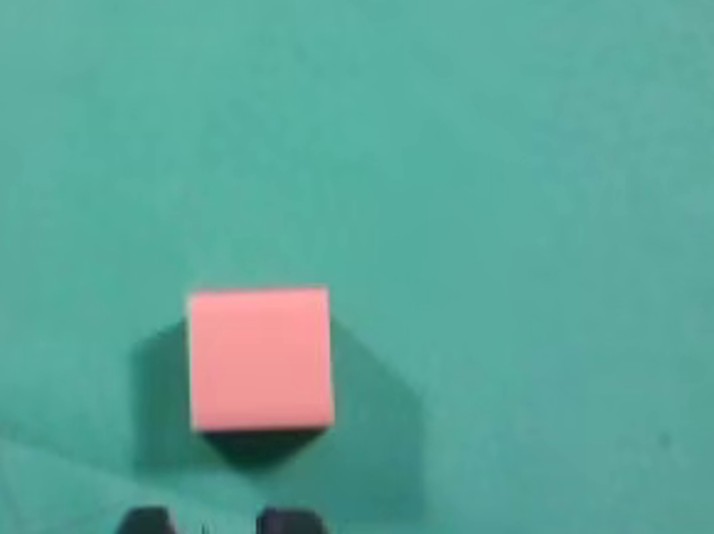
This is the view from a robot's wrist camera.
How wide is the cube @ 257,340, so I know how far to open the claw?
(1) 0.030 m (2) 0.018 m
1
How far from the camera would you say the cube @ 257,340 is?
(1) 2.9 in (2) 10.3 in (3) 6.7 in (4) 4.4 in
2
